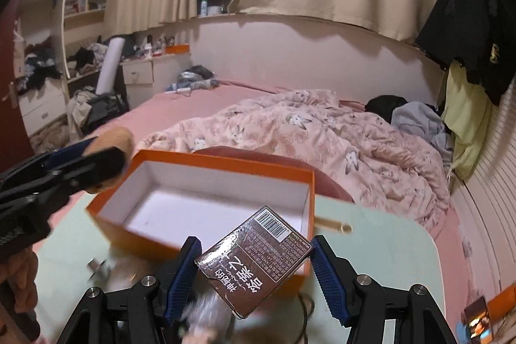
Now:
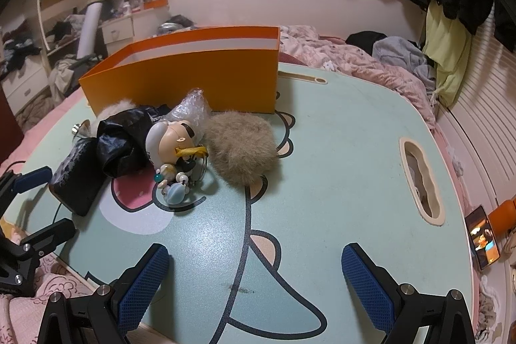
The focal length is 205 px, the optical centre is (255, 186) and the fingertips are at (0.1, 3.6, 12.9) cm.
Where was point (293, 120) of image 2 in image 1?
[313, 305]
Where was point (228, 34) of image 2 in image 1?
[254, 172]
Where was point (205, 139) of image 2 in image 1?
out of view
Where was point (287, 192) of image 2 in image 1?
out of view
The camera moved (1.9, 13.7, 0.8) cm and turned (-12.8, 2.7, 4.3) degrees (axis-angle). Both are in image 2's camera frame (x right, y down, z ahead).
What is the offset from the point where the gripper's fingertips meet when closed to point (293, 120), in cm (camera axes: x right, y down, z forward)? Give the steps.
In image 1: (313, 305)
Lens distortion: too large to triangulate
Depth ≈ 19.0 cm
Right of the camera ≈ 3.7 cm
Down from the camera ≈ -6.4 cm
Offset = (right, down, depth) - fingertips = (3.7, -6.4, 19.0) - (0.1, 3.6, 12.9) = (3.6, -10.0, 6.1) cm
Between the fingers? no
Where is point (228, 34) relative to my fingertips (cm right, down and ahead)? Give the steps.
In image 1: (254, 172)
Lens distortion: too large to triangulate
Depth ≈ 22.3 cm
Right of the camera ≈ -3.7 cm
Down from the camera ≈ -20.7 cm
Offset = (right, down, depth) - fingertips = (-3.7, -20.7, 22.3) - (0.1, 3.6, 12.9) = (-3.8, -24.3, 9.4) cm
Between the fingers? no
